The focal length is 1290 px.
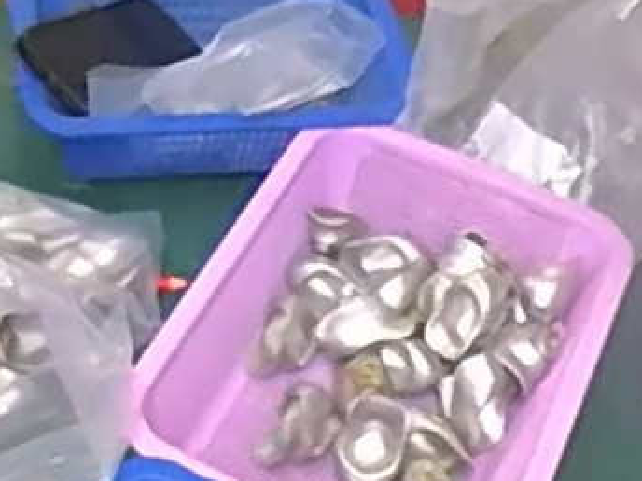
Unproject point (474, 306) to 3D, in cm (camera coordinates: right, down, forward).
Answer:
(9.3, 4.0, 79.0)

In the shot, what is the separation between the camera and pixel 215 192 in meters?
0.913

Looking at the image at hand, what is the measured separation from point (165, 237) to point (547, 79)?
0.896ft

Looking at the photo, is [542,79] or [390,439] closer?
[390,439]

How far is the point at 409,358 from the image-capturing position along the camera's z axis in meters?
0.800

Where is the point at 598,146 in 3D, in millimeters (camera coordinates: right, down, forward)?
(180, -61, 861)

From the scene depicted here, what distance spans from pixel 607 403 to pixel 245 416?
22.9 cm

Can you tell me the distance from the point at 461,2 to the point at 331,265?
184 millimetres

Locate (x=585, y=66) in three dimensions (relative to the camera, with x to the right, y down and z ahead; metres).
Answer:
(0.164, -0.109, 0.827)

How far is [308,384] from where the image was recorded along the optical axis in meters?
0.786

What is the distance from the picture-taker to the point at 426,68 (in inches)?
33.00

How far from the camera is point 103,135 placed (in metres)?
0.825

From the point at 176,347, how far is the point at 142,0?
1.019ft

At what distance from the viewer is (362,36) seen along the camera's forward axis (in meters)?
0.880

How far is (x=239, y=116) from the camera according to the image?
2.740 feet

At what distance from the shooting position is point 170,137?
33.00 inches

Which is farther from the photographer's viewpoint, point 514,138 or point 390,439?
point 514,138

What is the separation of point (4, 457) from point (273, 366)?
7.09 inches

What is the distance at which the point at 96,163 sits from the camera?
87.2 centimetres

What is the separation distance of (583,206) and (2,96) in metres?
0.404
